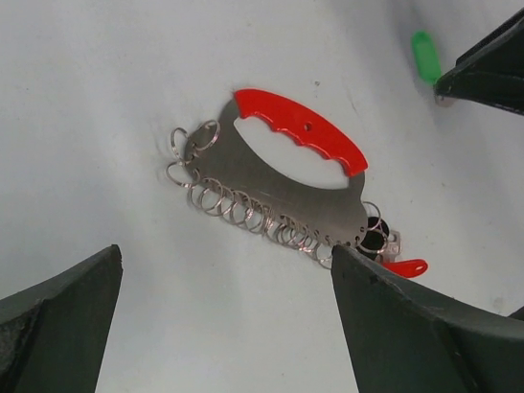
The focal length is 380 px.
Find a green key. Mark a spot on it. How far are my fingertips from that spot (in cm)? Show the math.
Where the fingertips would meet: at (224, 256), depth ≈ 14.9 cm
Green key: at (422, 46), depth ≈ 32.8 cm
Forward = object depth − fingertip depth = 32.8 − 14.9 = 17.9 cm
Right of the fingertips ≈ 17.3 cm
Down from the fingertips ≈ -16.4 cm
Distance = √(forward² + right² + down²) = √(17.9² + 17.3² + (-16.4)²) = 29.8 cm
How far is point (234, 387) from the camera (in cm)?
25.0
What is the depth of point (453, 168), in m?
0.331
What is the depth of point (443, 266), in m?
0.318
